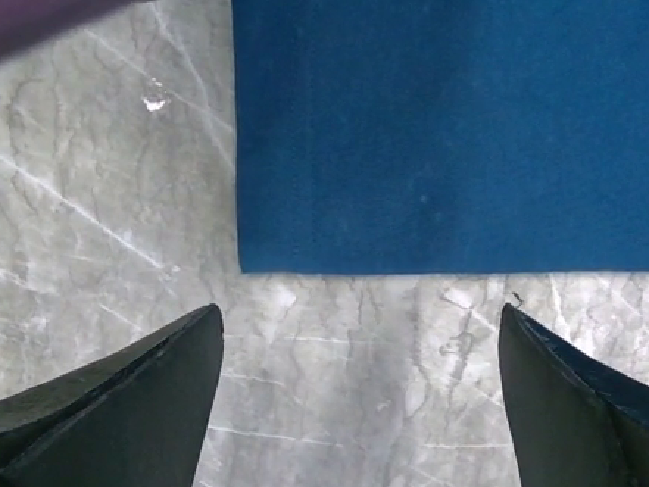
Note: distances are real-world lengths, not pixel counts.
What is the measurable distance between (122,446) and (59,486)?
0.059ft

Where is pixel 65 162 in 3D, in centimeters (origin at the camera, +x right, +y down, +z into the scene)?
(-8.6, -2.7, 20.2)

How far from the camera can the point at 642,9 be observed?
186 millimetres

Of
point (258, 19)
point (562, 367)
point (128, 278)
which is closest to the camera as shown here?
point (562, 367)

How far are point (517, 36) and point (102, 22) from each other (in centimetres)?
13.5

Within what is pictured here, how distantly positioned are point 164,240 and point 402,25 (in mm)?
109

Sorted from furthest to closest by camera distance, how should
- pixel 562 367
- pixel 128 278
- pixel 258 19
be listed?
pixel 128 278 > pixel 258 19 > pixel 562 367

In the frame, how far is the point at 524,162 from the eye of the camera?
0.199 metres

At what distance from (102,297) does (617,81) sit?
0.196m

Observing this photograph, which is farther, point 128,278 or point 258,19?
point 128,278

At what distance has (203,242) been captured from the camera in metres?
0.207

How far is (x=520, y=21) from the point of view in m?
0.187

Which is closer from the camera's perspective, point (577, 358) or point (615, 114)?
point (577, 358)

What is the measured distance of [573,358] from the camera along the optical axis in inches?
4.06

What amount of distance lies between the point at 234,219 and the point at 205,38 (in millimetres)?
60

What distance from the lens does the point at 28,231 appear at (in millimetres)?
207

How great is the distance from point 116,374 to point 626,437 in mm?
80

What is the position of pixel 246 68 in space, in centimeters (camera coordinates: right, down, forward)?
(-2.5, -5.7, 19.4)

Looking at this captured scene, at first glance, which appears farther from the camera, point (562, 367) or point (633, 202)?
point (633, 202)

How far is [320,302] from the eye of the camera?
0.212 meters

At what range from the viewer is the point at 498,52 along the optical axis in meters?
0.190

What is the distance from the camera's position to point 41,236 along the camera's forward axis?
207mm

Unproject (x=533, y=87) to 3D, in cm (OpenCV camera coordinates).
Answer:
(7.1, -5.3, 19.2)
